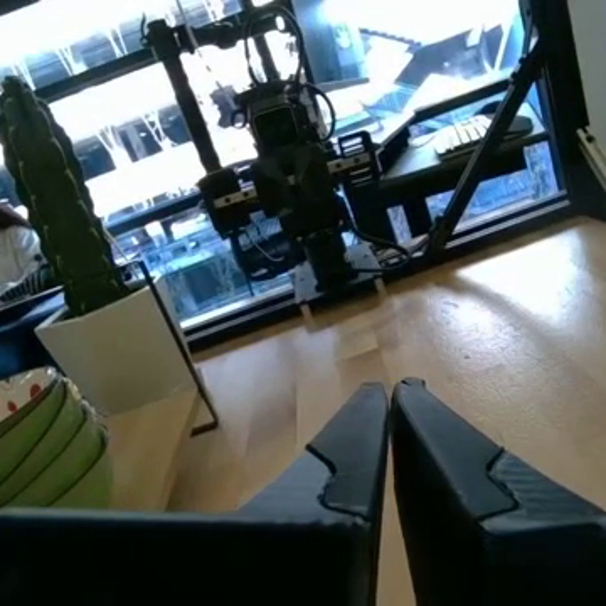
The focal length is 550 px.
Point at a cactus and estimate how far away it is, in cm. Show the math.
Position in the image: (39, 154)
Edge pixels: (24, 205), (83, 181)
Size in pixels = sqrt((83 - 24)^2 + (205 - 181)^2) = 64 px
Real size ≈ 6.1 cm
Distance = focal length * real size / size in pixels = 550 * 6.1 / 64 = 52.4 cm
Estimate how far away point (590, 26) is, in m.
0.717
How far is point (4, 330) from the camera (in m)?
1.948
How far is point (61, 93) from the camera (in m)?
3.042
